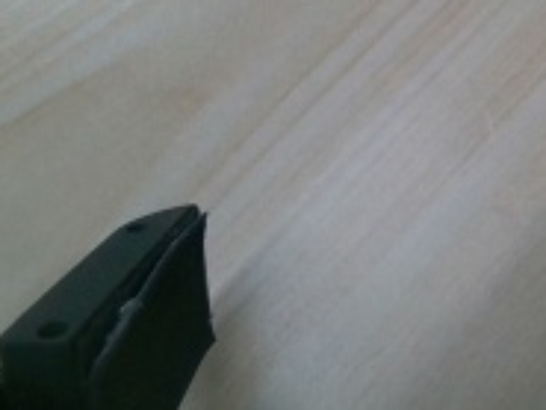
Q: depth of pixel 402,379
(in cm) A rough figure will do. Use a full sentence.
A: Seen from the camera, pixel 402,379 lies at a depth of 11 centimetres.
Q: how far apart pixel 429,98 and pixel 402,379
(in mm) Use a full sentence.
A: The distance separating pixel 429,98 and pixel 402,379 is roughly 58 millimetres.
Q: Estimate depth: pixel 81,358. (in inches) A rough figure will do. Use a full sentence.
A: Pixel 81,358 is at a depth of 3 inches.
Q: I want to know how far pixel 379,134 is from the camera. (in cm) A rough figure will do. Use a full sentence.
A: Looking through the camera, pixel 379,134 is about 13 centimetres away.
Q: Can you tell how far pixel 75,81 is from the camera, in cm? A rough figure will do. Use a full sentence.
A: Seen from the camera, pixel 75,81 lies at a depth of 14 centimetres.
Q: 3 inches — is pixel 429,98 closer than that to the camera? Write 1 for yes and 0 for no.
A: 0
